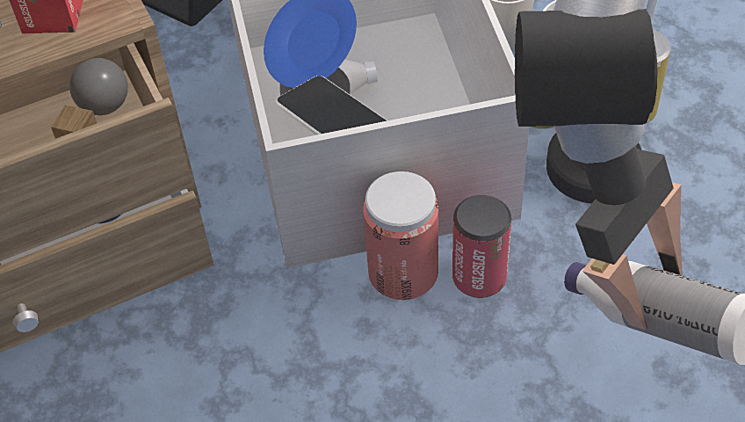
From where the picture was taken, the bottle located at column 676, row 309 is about 1.1 m away.
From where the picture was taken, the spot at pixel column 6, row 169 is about 1.2 m away.
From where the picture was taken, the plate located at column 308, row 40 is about 1.6 m away.
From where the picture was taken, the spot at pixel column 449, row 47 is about 1.7 m away.
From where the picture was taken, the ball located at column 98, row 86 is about 1.3 m away.
